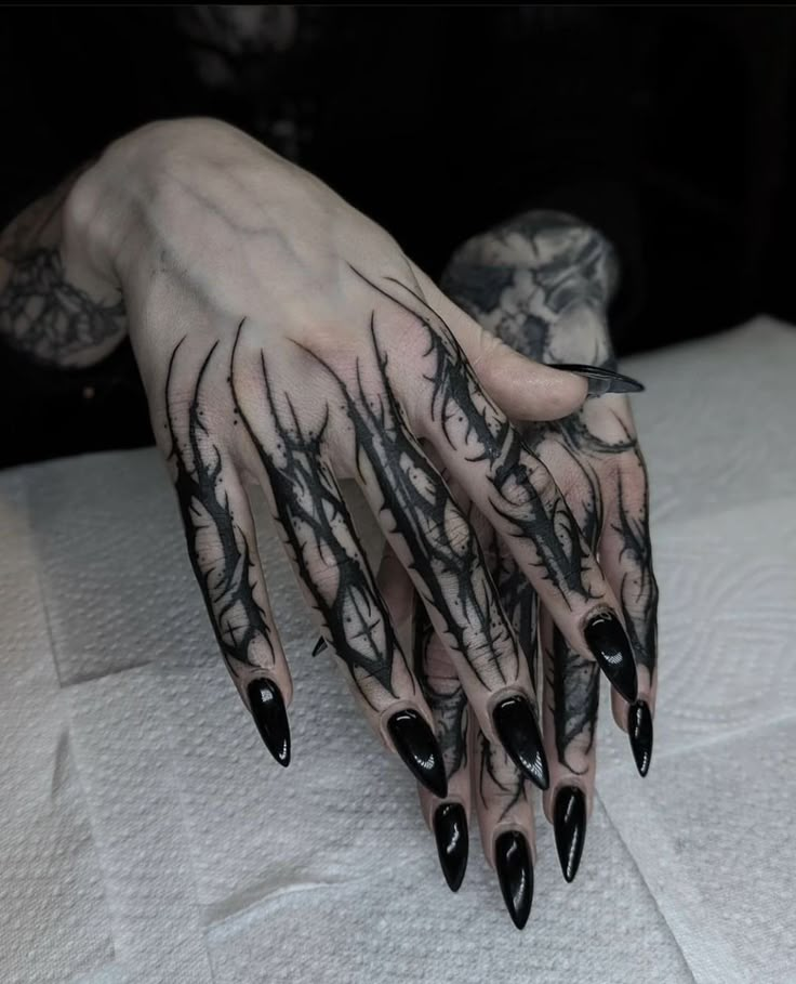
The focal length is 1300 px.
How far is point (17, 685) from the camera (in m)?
0.371
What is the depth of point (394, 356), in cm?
33.7
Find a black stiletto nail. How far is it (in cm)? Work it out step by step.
Position in the image: (521, 738)
Edges: (505, 699), (543, 788)
Span in the image = sqrt((543 - 505)^2 + (788 - 699)^2) = 97 px
True span ≈ 2.4 cm
Depth = focal length * true span / span in the image = 1300 * 2.4 / 97 = 32.2 cm
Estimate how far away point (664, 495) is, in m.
0.460
